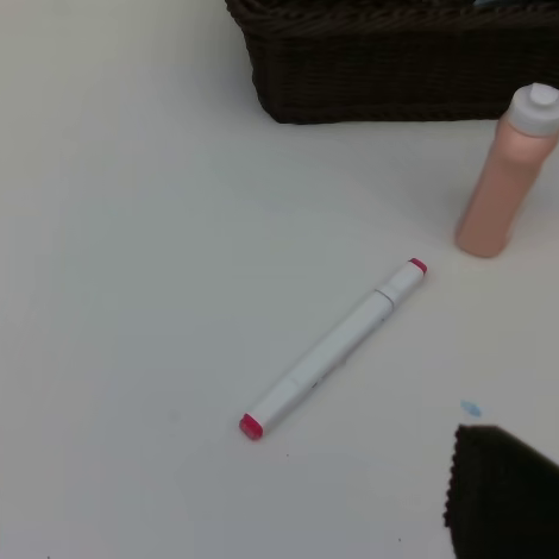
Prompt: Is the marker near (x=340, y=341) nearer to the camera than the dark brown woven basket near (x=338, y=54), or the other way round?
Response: The marker is closest.

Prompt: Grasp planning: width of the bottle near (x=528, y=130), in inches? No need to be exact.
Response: Around 1 in, I'd say.

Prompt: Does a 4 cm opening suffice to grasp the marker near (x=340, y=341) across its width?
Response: yes

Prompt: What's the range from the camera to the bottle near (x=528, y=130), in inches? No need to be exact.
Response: Its depth is about 14 in.

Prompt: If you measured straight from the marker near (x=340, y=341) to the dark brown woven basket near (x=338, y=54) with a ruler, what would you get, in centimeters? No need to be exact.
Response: roughly 18 cm

